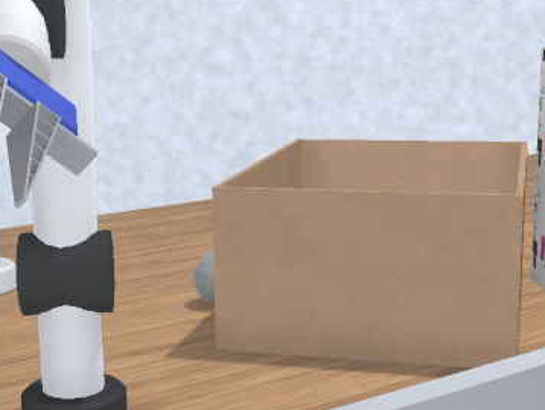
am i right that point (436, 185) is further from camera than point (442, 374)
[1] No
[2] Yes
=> 2
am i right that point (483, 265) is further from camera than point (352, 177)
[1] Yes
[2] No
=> 2
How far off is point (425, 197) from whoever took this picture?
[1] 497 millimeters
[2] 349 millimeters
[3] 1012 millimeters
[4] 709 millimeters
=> 3
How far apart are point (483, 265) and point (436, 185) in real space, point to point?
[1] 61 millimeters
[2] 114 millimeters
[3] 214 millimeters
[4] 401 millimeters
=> 4
